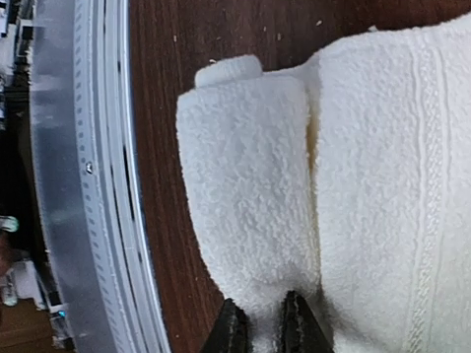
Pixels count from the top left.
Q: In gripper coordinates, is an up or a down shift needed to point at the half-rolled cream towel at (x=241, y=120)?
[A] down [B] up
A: B
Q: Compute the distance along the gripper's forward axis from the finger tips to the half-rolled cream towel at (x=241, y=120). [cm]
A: 1.2cm
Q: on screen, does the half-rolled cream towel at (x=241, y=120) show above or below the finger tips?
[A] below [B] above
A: B
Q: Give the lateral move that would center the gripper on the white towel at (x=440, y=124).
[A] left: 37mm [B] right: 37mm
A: B
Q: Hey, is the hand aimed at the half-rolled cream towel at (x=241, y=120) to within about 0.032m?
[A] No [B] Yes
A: A
